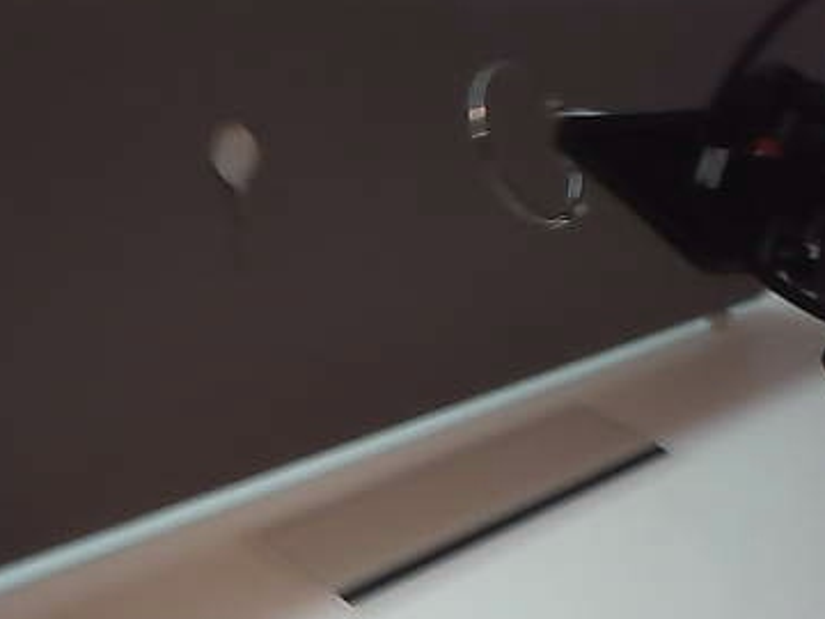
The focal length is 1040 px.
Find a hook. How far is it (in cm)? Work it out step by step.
Position in the image: (234, 154)
Opposite edges: (214, 132), (256, 175)
Size in the image = √((256 - 214)² + (175 - 132)²) = 60 px
Actual size ≈ 3.7 cm
Distance from the camera = focal length × actual size / size in the image = 1040 × 3.7 / 60 = 64.1 cm
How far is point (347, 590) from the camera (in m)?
0.672
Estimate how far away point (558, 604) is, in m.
0.678
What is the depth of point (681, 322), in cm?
108.3
